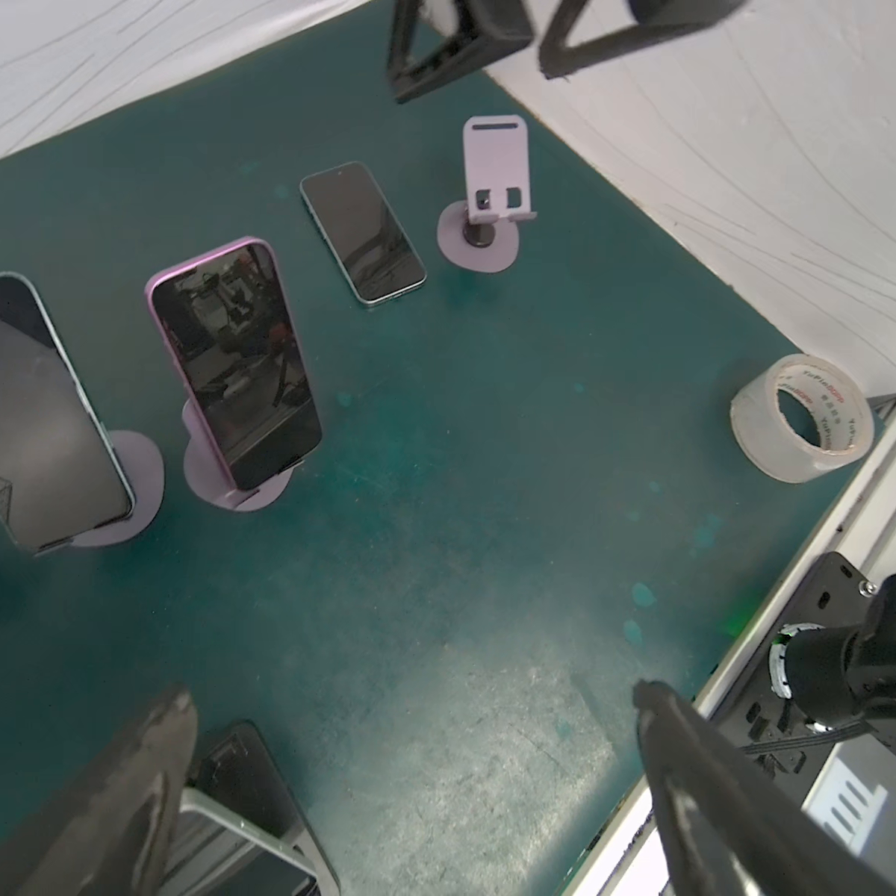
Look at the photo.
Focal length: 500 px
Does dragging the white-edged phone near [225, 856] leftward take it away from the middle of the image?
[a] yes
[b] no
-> a
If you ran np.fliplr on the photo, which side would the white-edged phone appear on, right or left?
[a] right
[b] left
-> a
